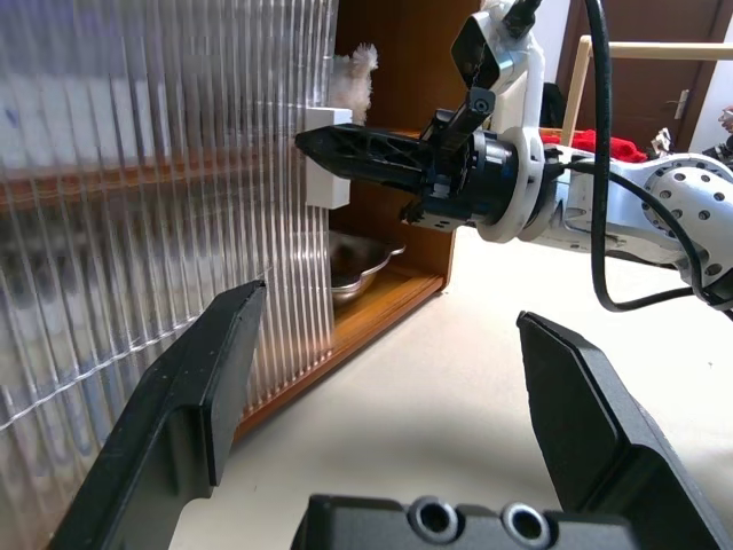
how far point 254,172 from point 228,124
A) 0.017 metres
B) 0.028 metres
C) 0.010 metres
B

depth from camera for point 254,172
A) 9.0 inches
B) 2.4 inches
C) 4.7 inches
A

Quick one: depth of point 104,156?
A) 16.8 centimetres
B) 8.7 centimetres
A

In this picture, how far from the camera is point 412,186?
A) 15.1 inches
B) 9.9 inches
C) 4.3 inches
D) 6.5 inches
B

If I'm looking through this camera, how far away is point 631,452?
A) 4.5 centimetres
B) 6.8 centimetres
B

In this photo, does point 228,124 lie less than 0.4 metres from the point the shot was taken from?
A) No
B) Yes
B

